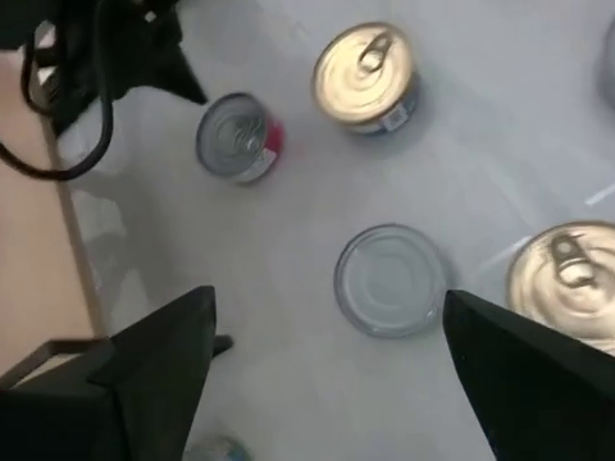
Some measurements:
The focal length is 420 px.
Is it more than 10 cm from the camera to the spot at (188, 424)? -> no
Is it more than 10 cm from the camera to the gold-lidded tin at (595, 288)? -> yes
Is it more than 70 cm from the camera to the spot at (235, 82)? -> no
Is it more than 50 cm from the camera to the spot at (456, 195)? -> no
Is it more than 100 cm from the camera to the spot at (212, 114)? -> no
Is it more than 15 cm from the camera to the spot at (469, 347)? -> no
